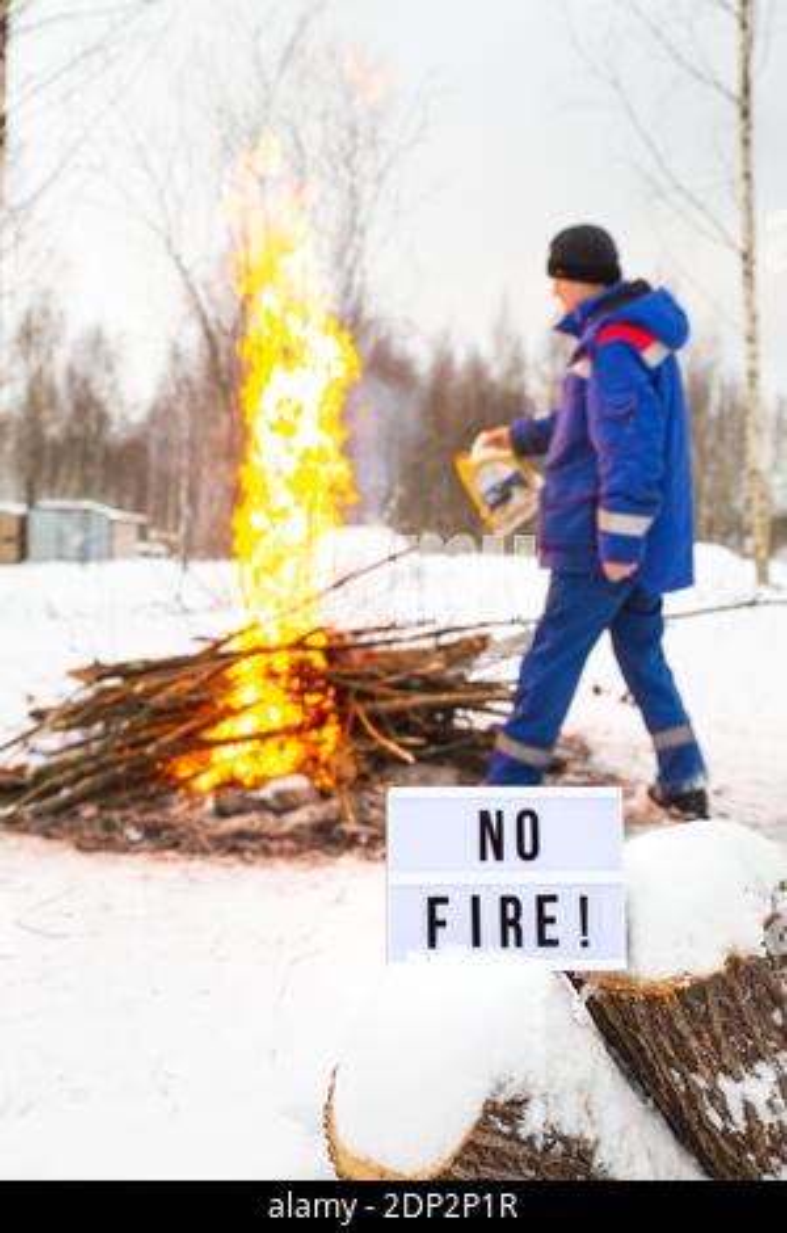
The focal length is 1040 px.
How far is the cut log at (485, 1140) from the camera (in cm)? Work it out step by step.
Edge pixels: (323, 1124), (594, 1159)
Actual span ≈ 35.2 cm
Span in pixels = √((594 - 323)² + (1159 - 1124)²) = 273 px
Depth = focal length × actual span / span in pixels = 1040 × 35.2 / 273 = 134.1 cm
